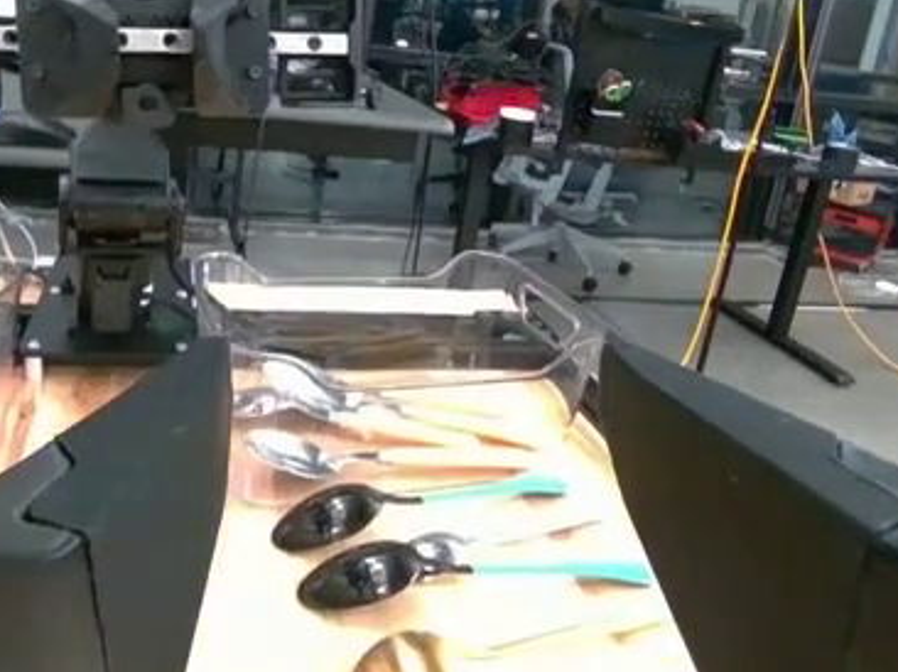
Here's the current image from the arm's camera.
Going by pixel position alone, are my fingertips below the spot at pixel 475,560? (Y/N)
N
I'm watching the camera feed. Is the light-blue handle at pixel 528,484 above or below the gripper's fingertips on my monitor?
below
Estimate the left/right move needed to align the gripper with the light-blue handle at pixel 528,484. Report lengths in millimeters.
right by 98mm
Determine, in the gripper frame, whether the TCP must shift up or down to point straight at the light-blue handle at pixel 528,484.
down
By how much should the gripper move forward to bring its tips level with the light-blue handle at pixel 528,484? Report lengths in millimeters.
approx. 334mm
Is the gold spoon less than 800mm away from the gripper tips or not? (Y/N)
Y
